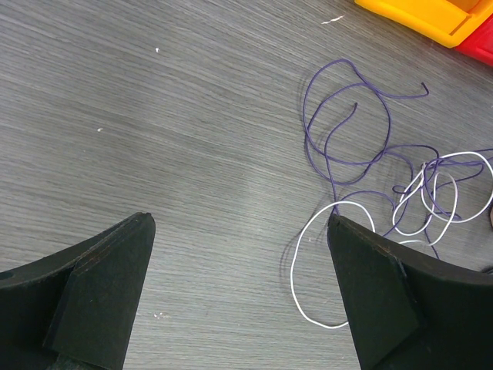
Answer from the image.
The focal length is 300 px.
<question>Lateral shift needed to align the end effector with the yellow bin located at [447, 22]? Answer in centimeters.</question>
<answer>right by 18.4</answer>
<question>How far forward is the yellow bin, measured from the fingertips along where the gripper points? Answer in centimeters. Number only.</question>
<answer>20.0</answer>
